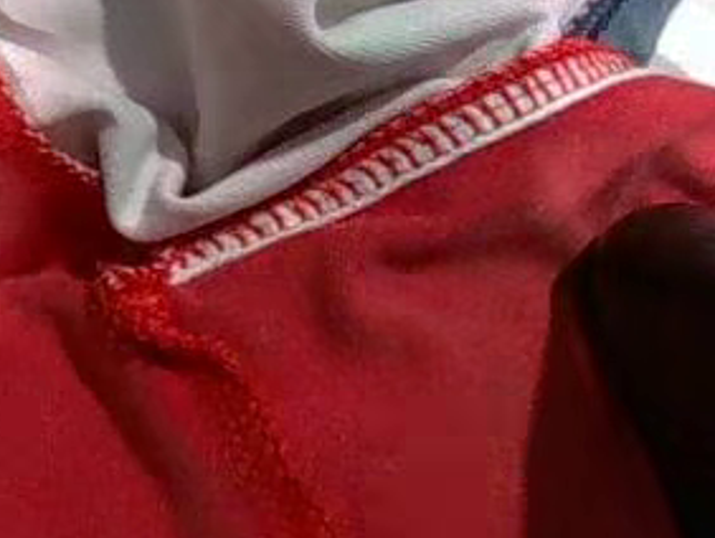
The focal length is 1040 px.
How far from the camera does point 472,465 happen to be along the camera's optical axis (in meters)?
0.100

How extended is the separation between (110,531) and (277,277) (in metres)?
0.028

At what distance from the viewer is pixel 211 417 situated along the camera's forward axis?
0.097m

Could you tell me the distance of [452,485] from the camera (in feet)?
0.325

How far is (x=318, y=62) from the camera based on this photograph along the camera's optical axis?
9.2 centimetres

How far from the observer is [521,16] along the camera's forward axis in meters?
0.102

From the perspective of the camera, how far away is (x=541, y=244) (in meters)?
0.102

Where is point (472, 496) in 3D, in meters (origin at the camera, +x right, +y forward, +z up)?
(0.010, 0.099, -0.021)

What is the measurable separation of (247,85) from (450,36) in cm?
2.0

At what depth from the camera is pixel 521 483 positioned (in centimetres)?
10.0

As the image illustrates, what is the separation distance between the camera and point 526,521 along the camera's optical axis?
3.90 inches

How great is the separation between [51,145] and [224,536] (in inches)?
1.57

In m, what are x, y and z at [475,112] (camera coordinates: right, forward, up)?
(0.011, 0.099, 0.015)

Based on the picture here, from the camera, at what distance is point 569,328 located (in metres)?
0.104

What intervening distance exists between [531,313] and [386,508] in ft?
0.077

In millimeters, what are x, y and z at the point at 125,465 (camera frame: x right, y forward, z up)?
(-22, 98, -19)

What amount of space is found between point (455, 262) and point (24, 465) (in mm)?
45
